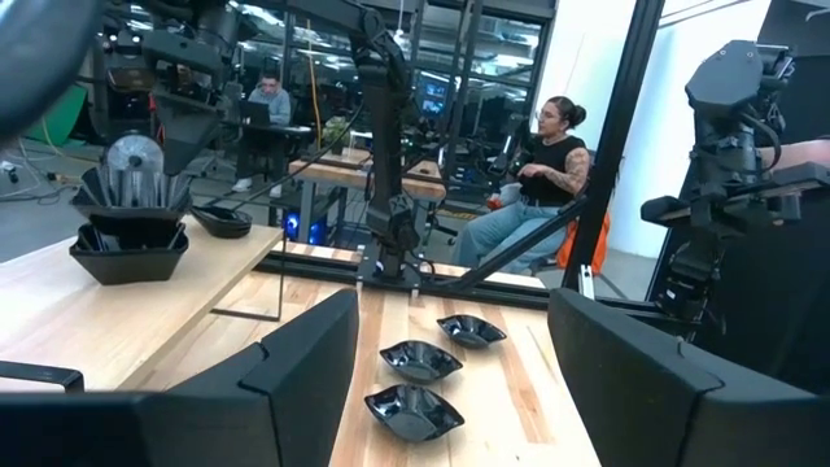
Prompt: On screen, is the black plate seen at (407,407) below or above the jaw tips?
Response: below

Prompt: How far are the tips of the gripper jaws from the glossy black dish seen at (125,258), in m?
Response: about 0.376 metres

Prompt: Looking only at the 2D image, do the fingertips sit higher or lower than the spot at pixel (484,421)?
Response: higher

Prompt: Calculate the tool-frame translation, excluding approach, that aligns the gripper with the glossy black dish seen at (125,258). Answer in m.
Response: left 0.271 metres and down 0.088 metres

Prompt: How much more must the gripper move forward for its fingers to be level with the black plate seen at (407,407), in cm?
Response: about 27.9 centimetres

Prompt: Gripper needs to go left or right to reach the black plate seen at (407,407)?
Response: left

